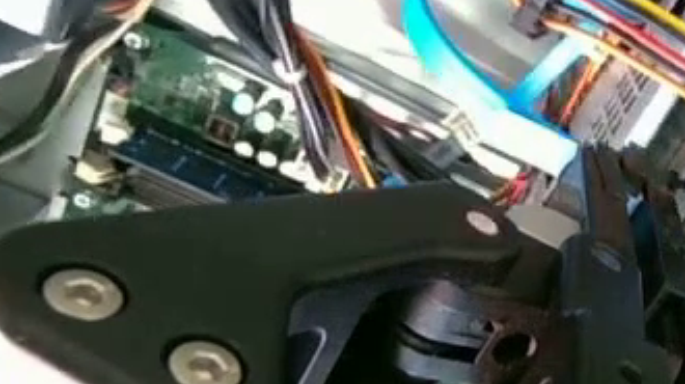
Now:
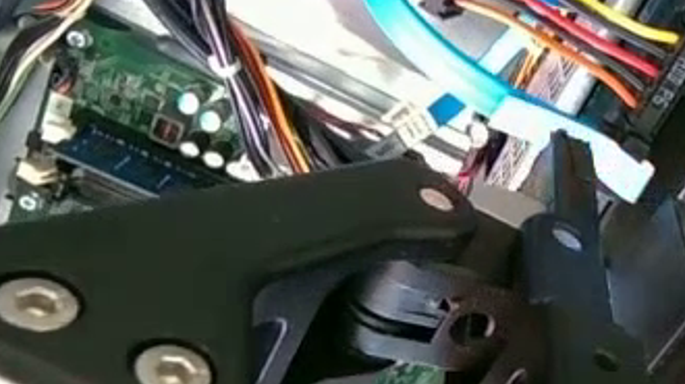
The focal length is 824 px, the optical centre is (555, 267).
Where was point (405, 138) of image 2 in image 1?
[462, 141]
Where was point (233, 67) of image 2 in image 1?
[299, 73]
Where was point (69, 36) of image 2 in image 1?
[127, 38]
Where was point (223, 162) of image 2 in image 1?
[276, 162]
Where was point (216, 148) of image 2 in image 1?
[270, 148]
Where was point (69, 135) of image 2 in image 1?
[127, 136]
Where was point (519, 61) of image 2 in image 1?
[579, 67]
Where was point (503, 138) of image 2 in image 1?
hidden
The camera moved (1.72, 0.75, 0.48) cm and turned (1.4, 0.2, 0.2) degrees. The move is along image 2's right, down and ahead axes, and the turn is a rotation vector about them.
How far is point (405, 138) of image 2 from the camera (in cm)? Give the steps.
Match in image 1: (462, 141)
Lens distortion: small
With the camera's turn undone = (462, 141) rotated by (-1.4, -0.2, -0.2) degrees = (459, 162)
Shift in x = 459 - 405 = 54 px
Pixels from centre = 459 - 555 = -96 px
Depth = (focal length × move right - pixels from centre × move ahead) / shift = (824 × 1.72 - (-96) × 0.48) / 54 = (1417.28 - (-46.08)) / 54 = 1463.36 / 54 = 27.1 cm
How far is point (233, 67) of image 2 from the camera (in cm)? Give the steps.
Match in image 1: (299, 73)
Lens distortion: small
With the camera's turn undone = (299, 73) rotated by (-1.4, -0.2, -0.2) degrees = (297, 95)
Shift in x = 297 - 233 = 64 px
Pixels from centre = 297 - 555 = -258 px
Depth = (focal length × move right - pixels from centre × move ahead) / shift = (824 × 1.72 - (-258) × 0.48) / 64 = (1417.28 - (-123.84)) / 64 = 1541.12 / 64 = 24.1 cm
